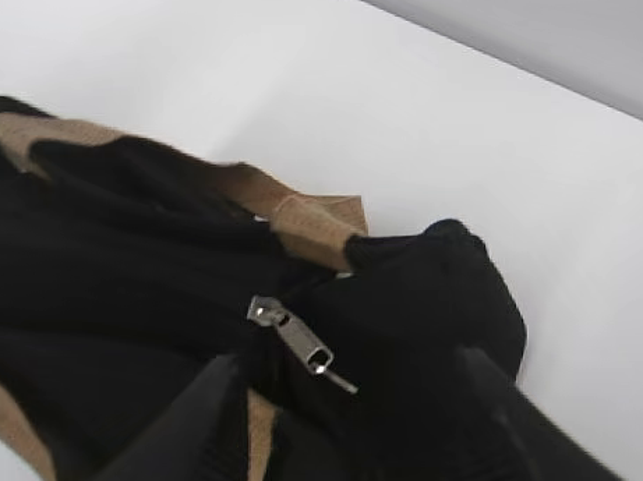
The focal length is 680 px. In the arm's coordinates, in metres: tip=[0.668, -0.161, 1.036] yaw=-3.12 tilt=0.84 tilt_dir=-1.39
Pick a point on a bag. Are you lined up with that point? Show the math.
Bag: at (113, 278)
Going straight down, the gripper lands at: (390, 465)
Gap right in the picture ≈ -0.090 m
Gap up in the picture ≈ 0.063 m
Picture right, in the arm's axes = (cos(yaw), sin(yaw)) = (cos(-3.12), sin(-3.12)) = (-1.000, -0.022)
Picture up, in the arm's axes = (-sin(yaw), cos(yaw)) = (0.022, -1.000)
Move = gap right · picture right + gap up · picture up = -0.090 · (-1.000, -0.022) + 0.063 · (0.022, -1.000) = (0.091, -0.061) m
Target = tip + move = (0.668, -0.161) + (0.091, -0.061) = (0.759, -0.222) m
Distance to move = √(0.091² + (-0.061)²) = 0.110 m
Lined up (within 0.02 m)? 0.110 ≥ 0.02, so no
